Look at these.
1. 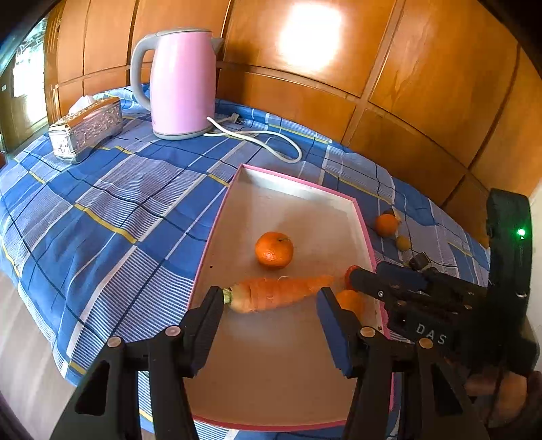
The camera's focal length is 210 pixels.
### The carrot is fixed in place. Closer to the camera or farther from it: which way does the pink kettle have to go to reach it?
closer

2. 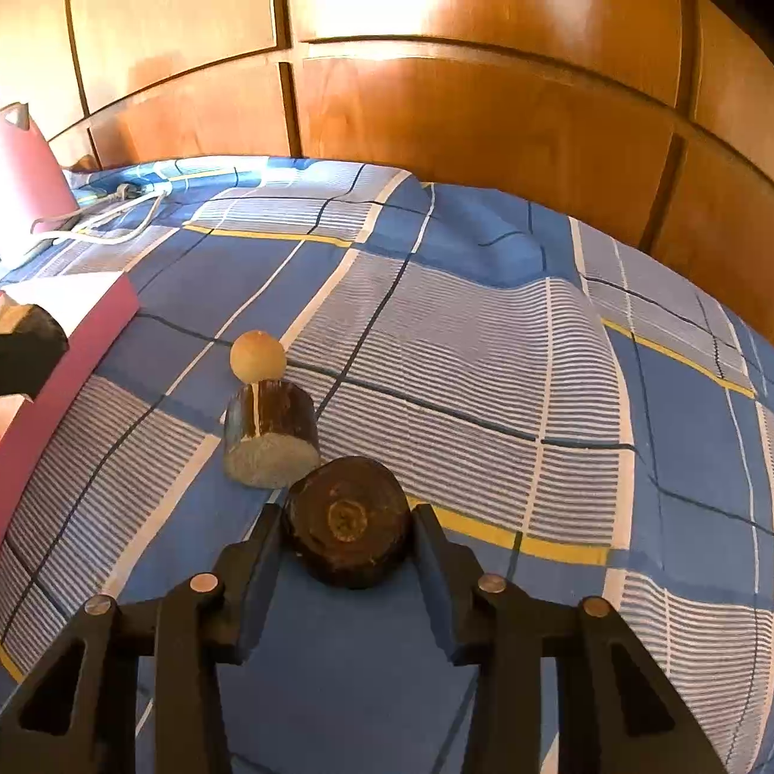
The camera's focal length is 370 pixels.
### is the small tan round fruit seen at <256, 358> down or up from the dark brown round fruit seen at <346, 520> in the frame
up

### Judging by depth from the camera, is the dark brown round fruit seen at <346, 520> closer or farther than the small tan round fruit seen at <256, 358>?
closer

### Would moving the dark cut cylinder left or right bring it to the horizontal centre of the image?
right

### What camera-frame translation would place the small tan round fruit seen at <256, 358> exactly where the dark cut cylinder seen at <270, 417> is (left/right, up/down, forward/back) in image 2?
right: 0.015 m, down: 0.026 m and back: 0.039 m

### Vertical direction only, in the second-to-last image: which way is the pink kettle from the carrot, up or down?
up

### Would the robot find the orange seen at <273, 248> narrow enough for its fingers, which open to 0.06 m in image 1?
yep

